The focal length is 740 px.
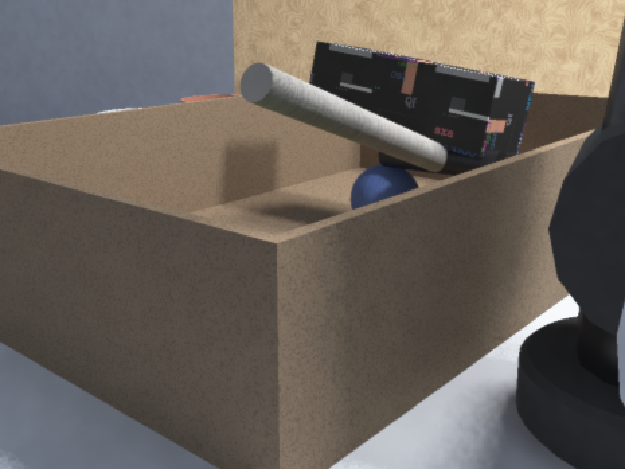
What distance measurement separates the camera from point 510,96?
0.634 metres

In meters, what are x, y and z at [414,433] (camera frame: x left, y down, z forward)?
(-0.052, 0.101, 0.393)

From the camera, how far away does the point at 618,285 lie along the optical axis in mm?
333

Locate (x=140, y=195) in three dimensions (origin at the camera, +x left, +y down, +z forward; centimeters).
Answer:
(17.2, -3.9, 73.3)

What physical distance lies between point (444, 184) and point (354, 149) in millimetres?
599

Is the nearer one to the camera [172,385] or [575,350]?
[172,385]

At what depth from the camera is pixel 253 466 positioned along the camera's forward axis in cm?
34.4

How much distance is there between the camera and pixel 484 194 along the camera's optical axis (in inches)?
17.24

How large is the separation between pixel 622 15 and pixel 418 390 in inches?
35.30

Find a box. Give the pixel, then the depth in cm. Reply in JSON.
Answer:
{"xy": [429, 97], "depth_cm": 64.8}

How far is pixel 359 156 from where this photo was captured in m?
1.007

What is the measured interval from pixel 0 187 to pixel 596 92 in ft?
3.139

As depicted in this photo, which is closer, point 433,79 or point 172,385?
point 172,385

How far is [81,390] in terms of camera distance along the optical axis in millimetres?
431

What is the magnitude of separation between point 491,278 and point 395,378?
10.7 centimetres

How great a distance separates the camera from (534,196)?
494mm

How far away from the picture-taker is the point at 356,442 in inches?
14.89

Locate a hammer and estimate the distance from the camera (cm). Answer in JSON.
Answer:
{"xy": [355, 124], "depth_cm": 51.6}
